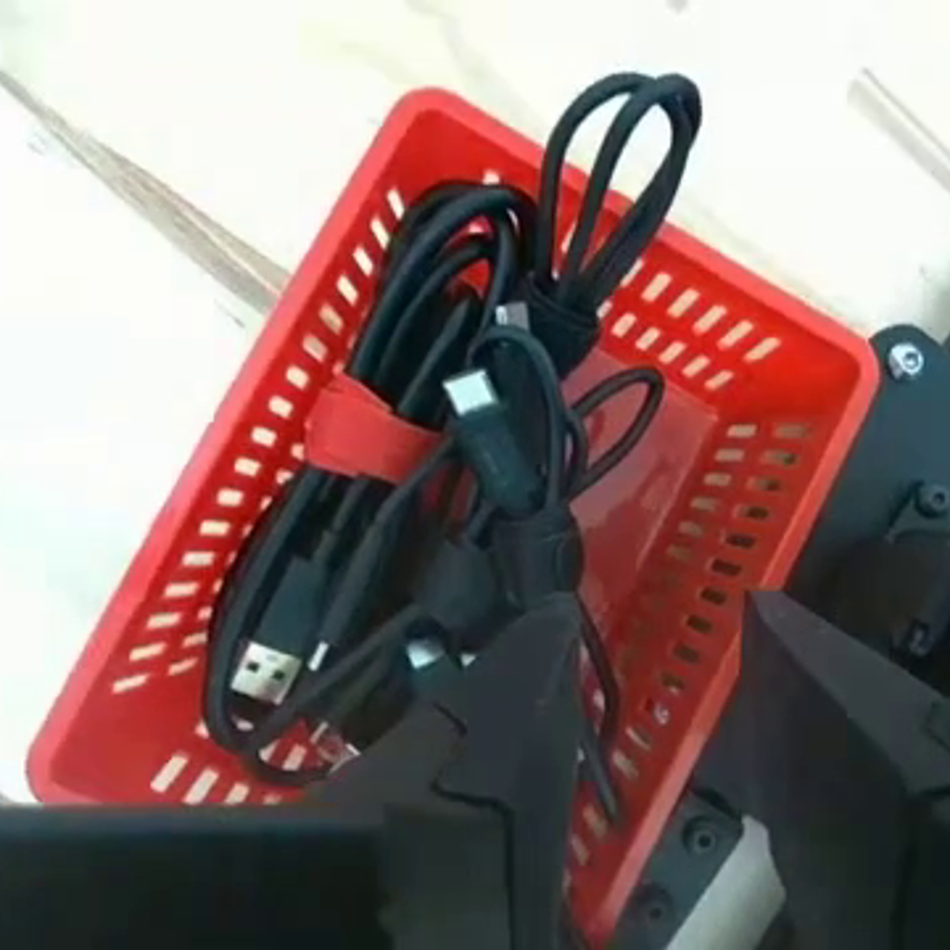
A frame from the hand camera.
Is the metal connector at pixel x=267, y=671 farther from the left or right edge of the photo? right
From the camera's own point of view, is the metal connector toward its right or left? left
